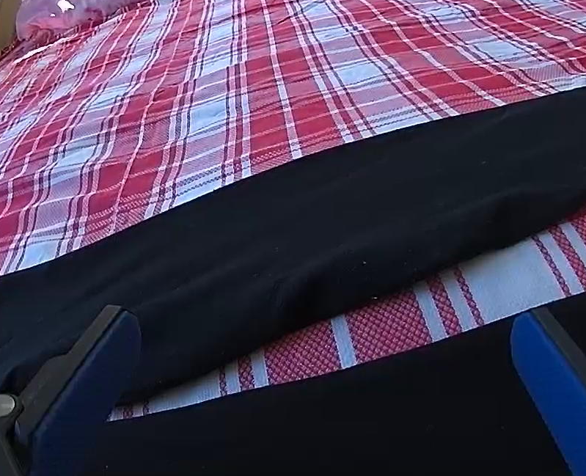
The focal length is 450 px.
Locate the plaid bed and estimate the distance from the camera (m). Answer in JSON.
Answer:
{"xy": [320, 56], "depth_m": 0.501}

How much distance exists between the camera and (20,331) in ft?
0.934

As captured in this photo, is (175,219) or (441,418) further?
(175,219)

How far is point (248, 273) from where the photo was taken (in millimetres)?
239

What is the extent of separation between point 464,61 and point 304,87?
0.560 ft

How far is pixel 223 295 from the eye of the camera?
0.765 ft

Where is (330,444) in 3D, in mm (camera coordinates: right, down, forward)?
(14, 84, 169)

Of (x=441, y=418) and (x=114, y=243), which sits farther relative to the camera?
(x=114, y=243)

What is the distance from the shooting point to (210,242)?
0.278m

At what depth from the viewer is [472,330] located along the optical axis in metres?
0.183

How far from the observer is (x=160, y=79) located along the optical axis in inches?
22.74

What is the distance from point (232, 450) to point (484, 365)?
0.362 ft

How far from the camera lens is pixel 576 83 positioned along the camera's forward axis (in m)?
0.312

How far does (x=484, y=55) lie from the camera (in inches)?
16.55

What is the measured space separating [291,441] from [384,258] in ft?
0.312

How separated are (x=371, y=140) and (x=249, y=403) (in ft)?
0.672

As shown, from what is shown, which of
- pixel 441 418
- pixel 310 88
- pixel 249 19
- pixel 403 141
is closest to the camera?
pixel 441 418

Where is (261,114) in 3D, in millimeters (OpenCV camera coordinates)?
(-31, -116, 415)
